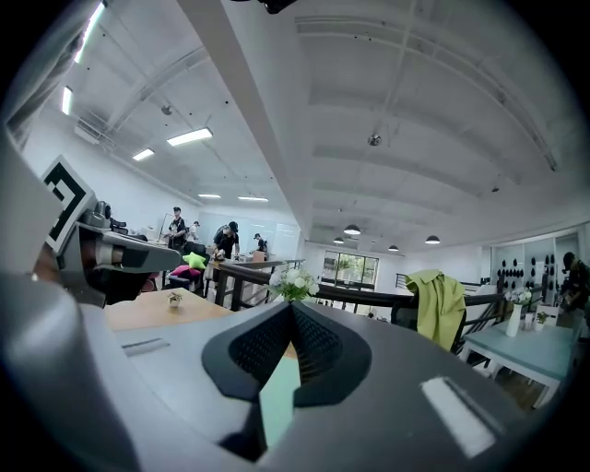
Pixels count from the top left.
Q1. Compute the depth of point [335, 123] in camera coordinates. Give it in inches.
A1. Roughly 84 in.

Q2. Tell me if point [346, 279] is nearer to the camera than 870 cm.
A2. Yes.

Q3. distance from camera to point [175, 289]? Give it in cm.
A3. Roughly 76 cm.

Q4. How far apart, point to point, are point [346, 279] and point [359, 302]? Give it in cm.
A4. Roughly 597 cm.

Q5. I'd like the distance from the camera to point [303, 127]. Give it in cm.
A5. Roughly 234 cm.

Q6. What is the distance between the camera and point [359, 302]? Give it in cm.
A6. Roughly 73 cm.

